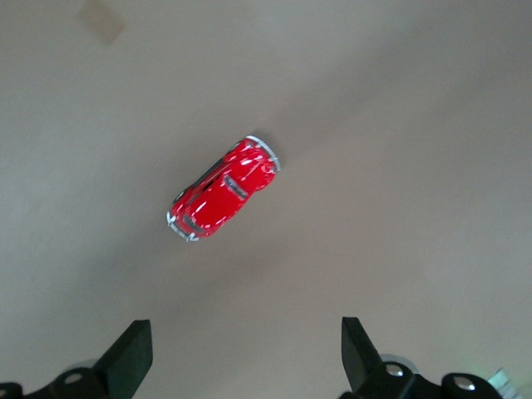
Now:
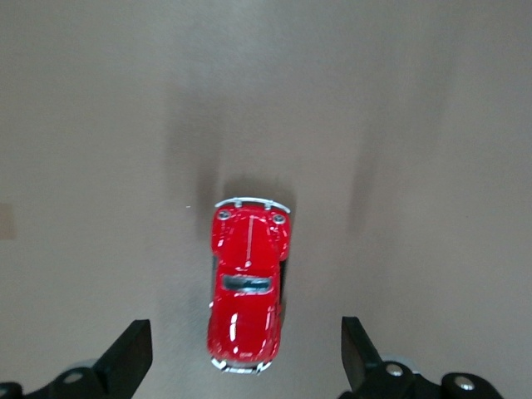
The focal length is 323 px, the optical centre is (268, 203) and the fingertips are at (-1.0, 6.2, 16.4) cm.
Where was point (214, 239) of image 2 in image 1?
[233, 153]
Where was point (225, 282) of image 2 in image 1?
[225, 179]
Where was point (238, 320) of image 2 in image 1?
[211, 202]
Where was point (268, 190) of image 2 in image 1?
[276, 149]
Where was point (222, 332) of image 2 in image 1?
[195, 202]
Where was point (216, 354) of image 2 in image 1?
[175, 209]
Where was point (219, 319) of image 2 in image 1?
[199, 194]
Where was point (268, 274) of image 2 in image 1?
[250, 190]
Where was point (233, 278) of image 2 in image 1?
[230, 180]
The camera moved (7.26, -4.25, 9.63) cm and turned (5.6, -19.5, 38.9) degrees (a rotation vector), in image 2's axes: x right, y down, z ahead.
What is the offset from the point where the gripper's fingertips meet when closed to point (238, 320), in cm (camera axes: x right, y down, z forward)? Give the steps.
Same point in image 1: (211, 202)
Lens distortion: small
Corrected for the turn = (211, 202) rotated by (-5.6, 19.5, -38.9) degrees = (336, 231)
Parallax in x = 336 - 238 = 98 px
Pixels from centre = 336 - 268 = 68 px
Depth = (focal length * move right - pixels from centre * move ahead) / parallax = (323 * 7.26 - 68 * 9.63) / 98 = (2344.98 - 654.84) / 98 = 1690.14 / 98 = 17.2 cm
Right of the camera = (x - centre x) * depth / focal length = (238 - 268) * 17.2 / 323 = -1.6 cm
Down from the camera = (y - centre y) * depth / focal length = (320 - 203) * 17.2 / 323 = 6.2 cm
Offset = (right, down, depth) - fingertips = (-1.6, 6.2, 17.2) - (-1.0, 6.2, 16.4) = (-0.6, 0.0, 0.8) cm
If I closed now, would that point be between the fingertips? maybe
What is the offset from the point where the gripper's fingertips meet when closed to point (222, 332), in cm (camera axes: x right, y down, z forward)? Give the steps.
Same point in image 1: (195, 202)
Lens distortion: small
Corrected for the turn = (195, 202) rotated by (-5.6, 19.5, -38.9) degrees = (324, 241)
Parallax in x = 324 - 222 = 102 px
Pixels from centre = 324 - 268 = 56 px
Depth = (focal length * move right - pixels from centre * move ahead) / parallax = (323 * 7.26 - 56 * 9.63) / 102 = (2344.98 - 539.28) / 102 = 1805.7 / 102 = 17.7 cm
Right of the camera = (x - centre x) * depth / focal length = (222 - 268) * 17.7 / 323 = -2.5 cm
Down from the camera = (y - centre y) * depth / focal length = (332 - 203) * 17.7 / 323 = 7.1 cm
Offset = (right, down, depth) - fingertips = (-2.5, 7.1, 17.7) - (-1.0, 6.2, 16.4) = (-1.5, 0.9, 1.3) cm
If I closed now, would that point be between the fingertips? maybe
